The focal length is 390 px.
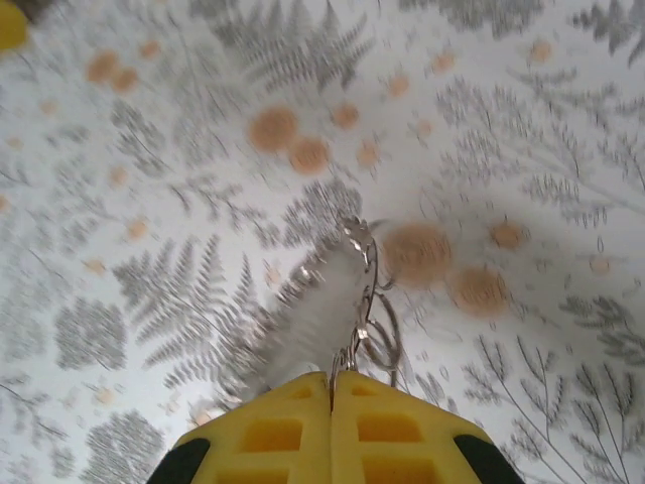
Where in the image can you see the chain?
(363, 292)

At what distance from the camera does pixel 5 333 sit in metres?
0.308

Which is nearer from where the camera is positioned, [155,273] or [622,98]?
[622,98]

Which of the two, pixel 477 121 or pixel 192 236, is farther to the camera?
pixel 192 236

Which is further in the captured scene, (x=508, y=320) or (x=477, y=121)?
(x=477, y=121)

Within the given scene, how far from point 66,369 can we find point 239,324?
0.458ft

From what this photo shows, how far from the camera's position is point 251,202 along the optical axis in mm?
285

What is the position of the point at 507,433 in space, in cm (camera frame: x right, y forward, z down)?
(9.2, 19.7, 9.7)

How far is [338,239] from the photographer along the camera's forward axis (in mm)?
257

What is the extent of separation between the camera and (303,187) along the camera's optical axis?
27.7 cm

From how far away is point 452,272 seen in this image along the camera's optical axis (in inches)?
9.08

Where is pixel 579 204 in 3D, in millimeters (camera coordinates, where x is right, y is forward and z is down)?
(146, 224, -22)

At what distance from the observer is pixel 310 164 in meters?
0.282

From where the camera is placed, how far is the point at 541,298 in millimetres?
213

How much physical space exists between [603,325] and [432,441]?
18.8cm

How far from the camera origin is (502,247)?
8.95 inches

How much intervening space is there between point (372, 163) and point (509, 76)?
0.357 ft

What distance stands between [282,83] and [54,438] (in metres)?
0.305
